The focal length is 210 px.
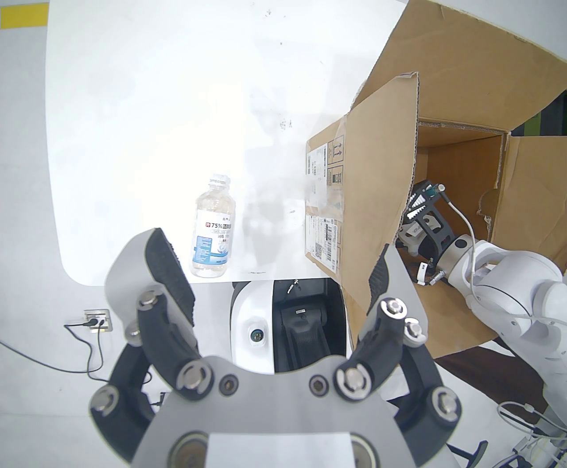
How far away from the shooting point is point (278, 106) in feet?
1.286

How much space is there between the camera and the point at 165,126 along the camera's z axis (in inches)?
14.14

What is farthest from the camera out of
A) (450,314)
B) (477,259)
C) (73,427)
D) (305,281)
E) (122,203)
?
(73,427)

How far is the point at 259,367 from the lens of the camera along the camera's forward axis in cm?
78.2

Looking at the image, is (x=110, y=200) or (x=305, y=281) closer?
(x=110, y=200)

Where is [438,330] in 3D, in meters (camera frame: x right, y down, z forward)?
(0.251, 0.146, 0.312)

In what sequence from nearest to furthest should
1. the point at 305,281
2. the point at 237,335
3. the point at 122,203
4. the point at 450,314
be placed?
the point at 450,314 → the point at 122,203 → the point at 237,335 → the point at 305,281

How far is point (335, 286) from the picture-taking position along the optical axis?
0.873 m

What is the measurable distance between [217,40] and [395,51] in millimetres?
305

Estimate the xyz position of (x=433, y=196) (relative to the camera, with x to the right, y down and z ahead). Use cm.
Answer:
(22.4, -5.7, 29.4)

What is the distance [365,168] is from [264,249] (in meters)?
0.269

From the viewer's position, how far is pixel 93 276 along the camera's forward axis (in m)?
0.380

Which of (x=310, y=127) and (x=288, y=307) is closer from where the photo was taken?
(x=310, y=127)

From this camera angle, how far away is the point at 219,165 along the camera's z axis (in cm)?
39.1

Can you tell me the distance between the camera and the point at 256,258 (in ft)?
1.454

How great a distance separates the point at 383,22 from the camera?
1.300 feet

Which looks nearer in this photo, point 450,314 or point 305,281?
point 450,314

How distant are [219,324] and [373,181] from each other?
1099 mm

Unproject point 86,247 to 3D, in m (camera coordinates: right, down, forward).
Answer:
(-0.346, 0.022, 0.369)

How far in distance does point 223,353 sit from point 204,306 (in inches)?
11.81

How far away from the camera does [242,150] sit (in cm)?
39.5

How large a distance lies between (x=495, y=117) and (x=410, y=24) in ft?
0.756

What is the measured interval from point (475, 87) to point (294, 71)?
28.7 cm
